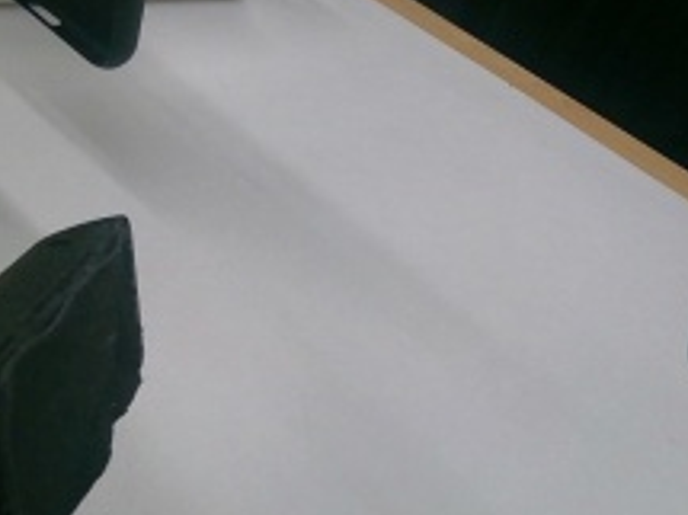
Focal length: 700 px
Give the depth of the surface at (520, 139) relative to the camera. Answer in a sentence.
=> Seen from the camera, the surface at (520, 139) lies at a depth of 0.411 meters.
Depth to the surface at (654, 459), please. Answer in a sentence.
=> The distance from the camera to the surface at (654, 459) is 0.249 meters.
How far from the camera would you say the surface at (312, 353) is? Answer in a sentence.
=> The picture puts the surface at (312, 353) at a depth of 0.235 meters.
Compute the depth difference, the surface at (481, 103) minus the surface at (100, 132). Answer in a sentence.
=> The additional distance from the camera to the surface at (481, 103), beyond the surface at (100, 132), is 0.142 meters.
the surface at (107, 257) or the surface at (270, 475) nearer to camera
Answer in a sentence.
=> Between the surface at (107, 257) and the surface at (270, 475), the one that comes first in depth is the surface at (107, 257).
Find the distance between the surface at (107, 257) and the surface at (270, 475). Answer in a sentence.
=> The 3D distance between the surface at (107, 257) and the surface at (270, 475) comes to 0.127 meters.
